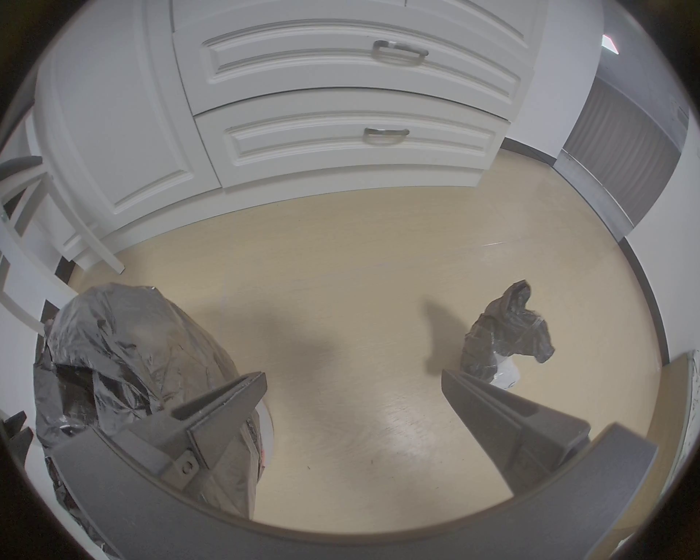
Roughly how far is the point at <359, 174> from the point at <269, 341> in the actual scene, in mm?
~445 millimetres
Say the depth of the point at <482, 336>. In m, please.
The depth is 0.209 metres.
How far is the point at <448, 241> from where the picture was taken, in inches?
I'd estimate 16.6 inches.
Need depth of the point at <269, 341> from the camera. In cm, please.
I'd estimate 29.1 centimetres.
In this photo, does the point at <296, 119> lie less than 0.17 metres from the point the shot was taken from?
No
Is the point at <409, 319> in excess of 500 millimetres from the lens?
No
